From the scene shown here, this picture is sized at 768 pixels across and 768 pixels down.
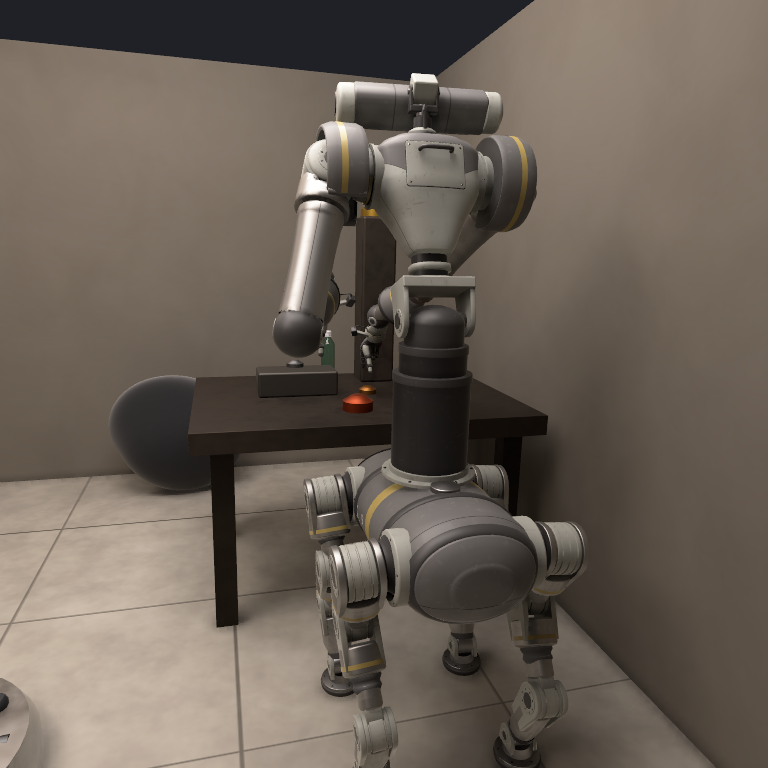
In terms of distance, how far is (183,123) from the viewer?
2557mm

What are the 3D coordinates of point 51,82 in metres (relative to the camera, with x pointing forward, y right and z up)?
(2.403, -1.321, 1.198)

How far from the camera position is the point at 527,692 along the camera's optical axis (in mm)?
1169

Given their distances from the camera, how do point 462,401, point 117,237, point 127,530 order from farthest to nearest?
point 117,237 → point 127,530 → point 462,401

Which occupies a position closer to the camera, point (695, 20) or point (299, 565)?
point (695, 20)

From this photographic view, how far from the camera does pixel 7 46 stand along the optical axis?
92.16 inches

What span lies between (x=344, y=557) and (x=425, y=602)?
15.6 centimetres

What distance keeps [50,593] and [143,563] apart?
0.921 ft

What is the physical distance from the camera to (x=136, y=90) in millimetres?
2486

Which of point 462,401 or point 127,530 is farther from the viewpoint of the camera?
point 127,530

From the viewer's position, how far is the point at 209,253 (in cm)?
269.2

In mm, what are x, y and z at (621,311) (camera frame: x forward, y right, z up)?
(1504, 591, 180)

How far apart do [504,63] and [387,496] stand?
63.53 inches

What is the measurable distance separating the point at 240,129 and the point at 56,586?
1924 millimetres

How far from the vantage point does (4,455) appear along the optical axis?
8.678 feet

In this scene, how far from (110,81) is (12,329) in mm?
1102

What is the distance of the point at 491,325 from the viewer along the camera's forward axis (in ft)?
7.29

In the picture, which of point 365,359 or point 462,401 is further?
point 365,359

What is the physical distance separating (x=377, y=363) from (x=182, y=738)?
1250 mm

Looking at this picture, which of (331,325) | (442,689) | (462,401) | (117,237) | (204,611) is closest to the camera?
(462,401)

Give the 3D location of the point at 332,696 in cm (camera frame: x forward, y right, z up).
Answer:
(143.2, -12.2, -74.0)

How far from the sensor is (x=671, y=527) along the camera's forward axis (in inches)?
53.54

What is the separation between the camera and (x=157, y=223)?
261.1 cm
